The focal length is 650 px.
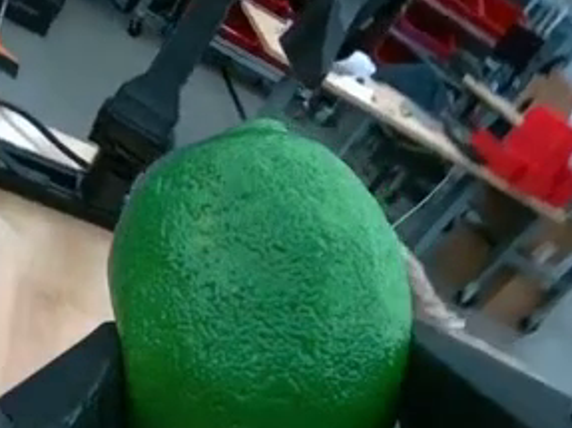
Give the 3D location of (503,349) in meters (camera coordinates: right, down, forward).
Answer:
(1.106, 0.704, 3.498)

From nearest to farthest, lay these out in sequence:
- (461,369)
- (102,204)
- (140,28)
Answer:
(461,369), (102,204), (140,28)

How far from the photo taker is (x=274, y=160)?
97 mm

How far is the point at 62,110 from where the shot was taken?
9.029ft

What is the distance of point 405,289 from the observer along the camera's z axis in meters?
0.10

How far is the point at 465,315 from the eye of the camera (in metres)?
3.58

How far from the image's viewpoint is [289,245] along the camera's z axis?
0.09 metres

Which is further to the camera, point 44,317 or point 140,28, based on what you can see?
point 140,28

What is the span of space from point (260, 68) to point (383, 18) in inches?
153.55

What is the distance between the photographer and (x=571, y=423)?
0.237ft

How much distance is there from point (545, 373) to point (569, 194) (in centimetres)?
99.7

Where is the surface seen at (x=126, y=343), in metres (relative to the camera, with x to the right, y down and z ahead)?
(-0.023, 0.019, 0.091)

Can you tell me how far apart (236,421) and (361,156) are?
369.1 cm

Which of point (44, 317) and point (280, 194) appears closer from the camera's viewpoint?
point (280, 194)

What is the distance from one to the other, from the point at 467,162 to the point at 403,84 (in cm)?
66.4

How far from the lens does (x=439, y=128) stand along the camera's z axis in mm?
3153

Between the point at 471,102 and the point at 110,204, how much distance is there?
135.56 inches

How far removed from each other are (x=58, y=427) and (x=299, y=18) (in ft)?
1.02

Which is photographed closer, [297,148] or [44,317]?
[297,148]

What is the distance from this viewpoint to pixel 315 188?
0.10 m

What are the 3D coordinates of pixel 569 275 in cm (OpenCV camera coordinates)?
(155.8, 34.9, 383.5)

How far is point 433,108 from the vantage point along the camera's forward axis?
3451 mm

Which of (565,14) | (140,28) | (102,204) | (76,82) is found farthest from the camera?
(565,14)
